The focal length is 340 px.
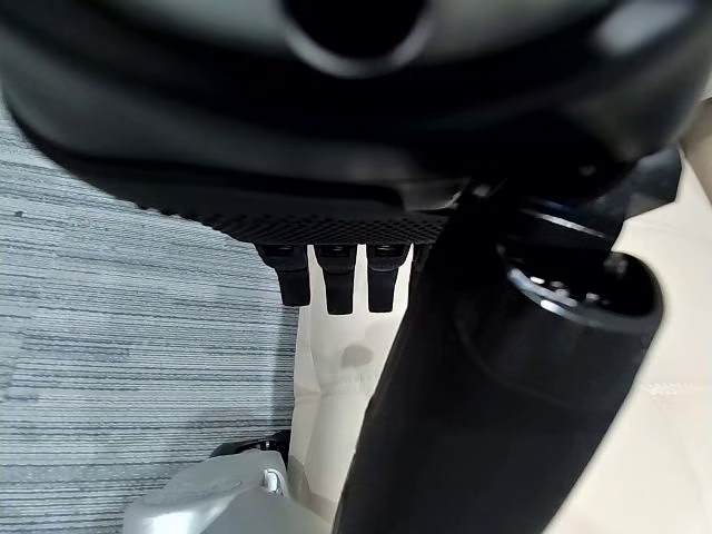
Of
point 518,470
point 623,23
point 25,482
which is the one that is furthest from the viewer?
point 25,482

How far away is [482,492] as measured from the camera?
0.066 meters

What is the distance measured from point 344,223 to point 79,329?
77.5 cm

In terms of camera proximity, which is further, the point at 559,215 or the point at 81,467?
the point at 81,467

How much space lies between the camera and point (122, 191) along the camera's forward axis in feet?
0.203

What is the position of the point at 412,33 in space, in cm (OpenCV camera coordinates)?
(0.5, -3.3, 4.5)

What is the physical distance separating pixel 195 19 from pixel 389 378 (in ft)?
0.234

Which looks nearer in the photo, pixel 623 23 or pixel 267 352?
pixel 623 23

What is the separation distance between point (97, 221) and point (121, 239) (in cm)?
6.0

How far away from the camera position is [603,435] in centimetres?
6.2

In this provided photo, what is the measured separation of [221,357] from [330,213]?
704 millimetres

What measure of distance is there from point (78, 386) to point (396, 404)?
77.3cm

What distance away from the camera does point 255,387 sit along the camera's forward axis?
691mm

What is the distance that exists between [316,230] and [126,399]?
2.414ft

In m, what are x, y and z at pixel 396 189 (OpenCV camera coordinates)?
(0.005, -0.017, 0.064)

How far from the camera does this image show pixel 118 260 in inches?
26.73

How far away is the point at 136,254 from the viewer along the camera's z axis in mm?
690

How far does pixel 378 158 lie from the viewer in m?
0.058

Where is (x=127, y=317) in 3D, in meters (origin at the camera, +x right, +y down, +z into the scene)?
(-0.476, 0.073, 0.658)

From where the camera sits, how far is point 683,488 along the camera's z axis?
26.8 centimetres

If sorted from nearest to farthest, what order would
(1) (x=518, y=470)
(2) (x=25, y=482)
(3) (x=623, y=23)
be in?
(3) (x=623, y=23)
(1) (x=518, y=470)
(2) (x=25, y=482)

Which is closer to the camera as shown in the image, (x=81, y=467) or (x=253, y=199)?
(x=253, y=199)

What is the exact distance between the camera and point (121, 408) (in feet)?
2.035
